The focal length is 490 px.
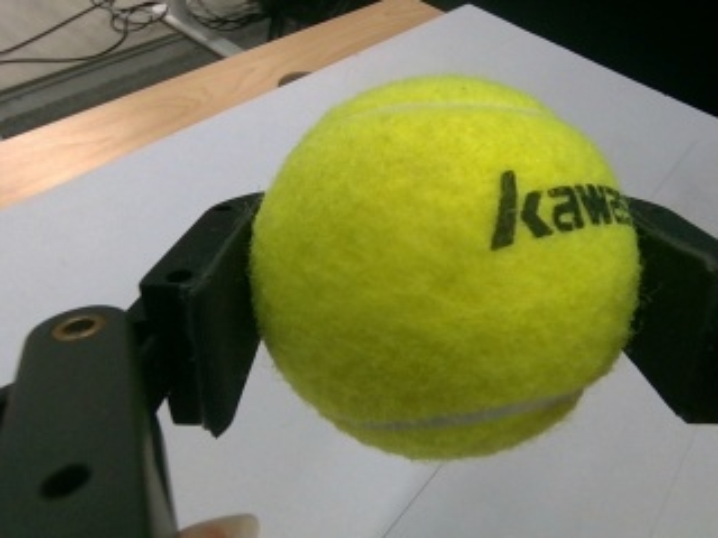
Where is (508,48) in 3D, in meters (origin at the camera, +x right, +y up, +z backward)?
(0.161, 0.239, -0.512)

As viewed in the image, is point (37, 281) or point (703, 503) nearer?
point (703, 503)

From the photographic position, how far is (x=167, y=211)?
1.080 ft

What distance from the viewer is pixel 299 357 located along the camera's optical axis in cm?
8.0

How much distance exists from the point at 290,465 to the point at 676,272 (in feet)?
0.635

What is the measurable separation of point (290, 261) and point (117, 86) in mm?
1865

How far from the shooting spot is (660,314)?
0.084m

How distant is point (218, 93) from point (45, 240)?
0.218 m

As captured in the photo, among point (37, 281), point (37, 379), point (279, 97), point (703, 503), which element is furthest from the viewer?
point (279, 97)

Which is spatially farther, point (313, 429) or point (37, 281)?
point (37, 281)

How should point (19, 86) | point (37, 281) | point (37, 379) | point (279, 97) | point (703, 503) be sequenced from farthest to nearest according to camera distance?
point (19, 86) → point (279, 97) → point (37, 281) → point (703, 503) → point (37, 379)

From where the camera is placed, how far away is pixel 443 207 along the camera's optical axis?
0.220ft

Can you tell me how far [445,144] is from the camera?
0.070 m

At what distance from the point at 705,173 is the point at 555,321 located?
432mm

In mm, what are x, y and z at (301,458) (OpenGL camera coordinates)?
(-26, -88, -230)

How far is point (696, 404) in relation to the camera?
77mm

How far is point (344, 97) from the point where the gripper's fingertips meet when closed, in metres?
0.353

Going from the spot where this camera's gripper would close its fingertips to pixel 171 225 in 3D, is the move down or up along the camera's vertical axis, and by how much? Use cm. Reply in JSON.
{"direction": "up", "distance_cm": 2.3}

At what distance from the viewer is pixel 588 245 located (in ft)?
0.228

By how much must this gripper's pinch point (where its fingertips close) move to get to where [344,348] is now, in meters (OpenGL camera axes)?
(-0.016, -0.017, 0.033)

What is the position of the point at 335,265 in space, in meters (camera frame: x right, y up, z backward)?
(-0.003, 0.000, -0.072)

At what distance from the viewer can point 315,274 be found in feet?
0.243

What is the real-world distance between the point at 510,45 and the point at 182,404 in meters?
0.543

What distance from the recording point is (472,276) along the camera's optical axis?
0.218ft

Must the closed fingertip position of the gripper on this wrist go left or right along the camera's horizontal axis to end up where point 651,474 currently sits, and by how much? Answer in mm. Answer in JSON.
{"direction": "right", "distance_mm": 132}

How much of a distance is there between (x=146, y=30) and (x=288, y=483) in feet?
6.944

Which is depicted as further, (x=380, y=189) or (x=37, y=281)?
(x=37, y=281)
